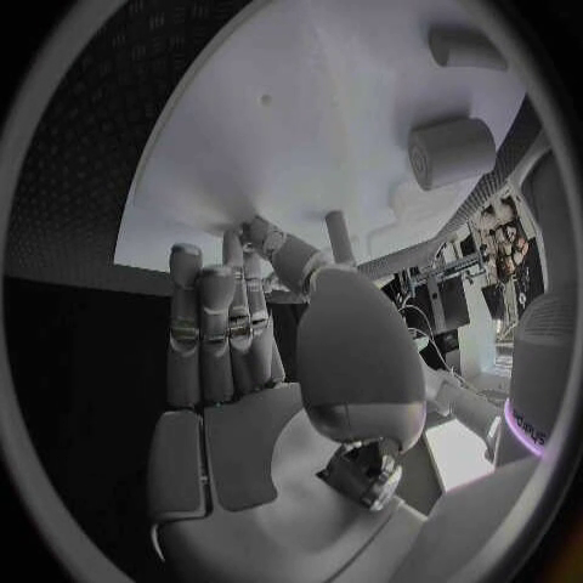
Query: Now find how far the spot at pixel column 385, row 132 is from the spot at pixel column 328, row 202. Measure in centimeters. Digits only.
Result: 6.8
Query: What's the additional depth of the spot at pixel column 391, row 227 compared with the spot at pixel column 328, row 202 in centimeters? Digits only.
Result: 5.9
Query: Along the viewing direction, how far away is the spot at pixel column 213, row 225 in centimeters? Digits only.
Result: 12.9
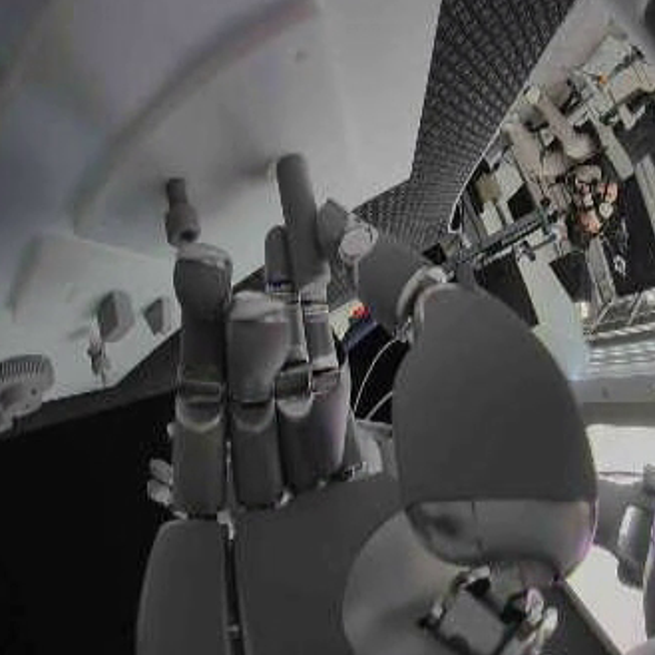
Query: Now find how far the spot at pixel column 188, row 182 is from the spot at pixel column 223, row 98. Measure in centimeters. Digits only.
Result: 3.5
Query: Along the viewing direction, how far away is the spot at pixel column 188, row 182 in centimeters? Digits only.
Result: 9.9
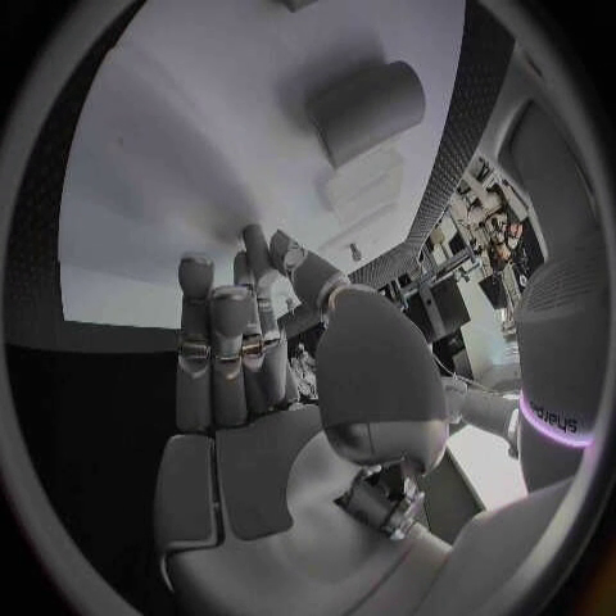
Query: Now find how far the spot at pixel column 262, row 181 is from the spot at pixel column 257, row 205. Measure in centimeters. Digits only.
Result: 1.9
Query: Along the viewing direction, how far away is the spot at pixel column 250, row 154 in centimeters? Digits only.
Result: 8.6
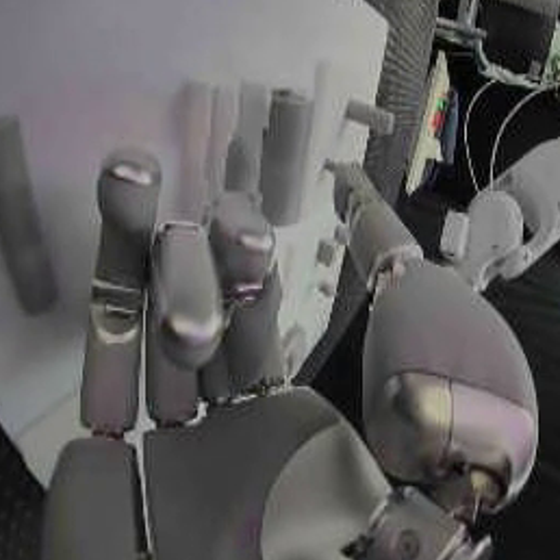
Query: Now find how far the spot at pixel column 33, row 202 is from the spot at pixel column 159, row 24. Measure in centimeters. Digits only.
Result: 6.9
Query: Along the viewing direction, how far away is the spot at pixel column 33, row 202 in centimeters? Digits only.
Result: 7.6
